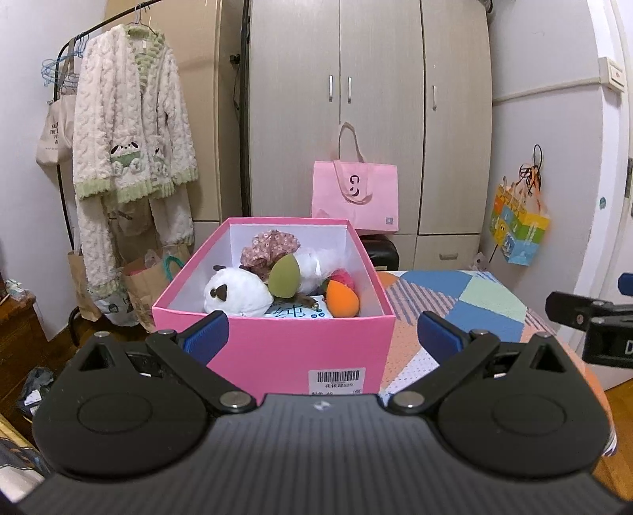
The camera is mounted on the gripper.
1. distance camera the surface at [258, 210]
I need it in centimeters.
117.0
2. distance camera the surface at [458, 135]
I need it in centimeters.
110.3
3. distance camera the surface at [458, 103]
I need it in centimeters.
105.5
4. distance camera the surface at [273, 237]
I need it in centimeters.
39.2
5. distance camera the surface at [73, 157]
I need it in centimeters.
61.4
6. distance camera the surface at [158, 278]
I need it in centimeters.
100.6
